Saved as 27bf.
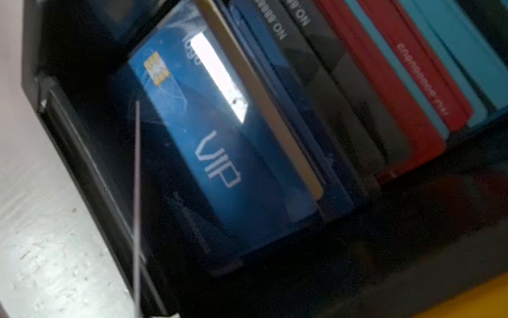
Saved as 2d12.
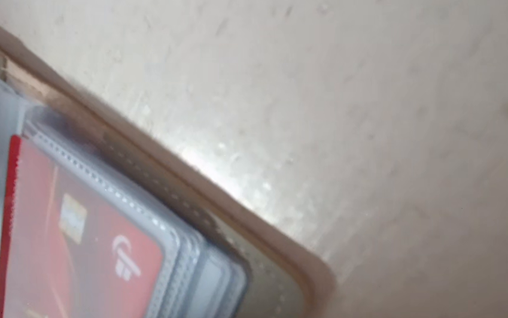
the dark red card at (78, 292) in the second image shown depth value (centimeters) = 9.9
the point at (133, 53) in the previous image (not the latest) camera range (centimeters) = 16.1
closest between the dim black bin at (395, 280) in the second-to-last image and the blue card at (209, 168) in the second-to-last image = dim black bin
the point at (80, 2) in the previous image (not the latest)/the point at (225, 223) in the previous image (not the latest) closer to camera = point at (80, 2) in the previous image (not the latest)
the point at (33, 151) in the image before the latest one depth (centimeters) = 18.1
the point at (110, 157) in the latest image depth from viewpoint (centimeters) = 9.4
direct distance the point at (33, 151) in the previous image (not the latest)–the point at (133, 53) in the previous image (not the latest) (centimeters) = 7.3
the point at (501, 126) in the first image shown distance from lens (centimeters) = 16.4
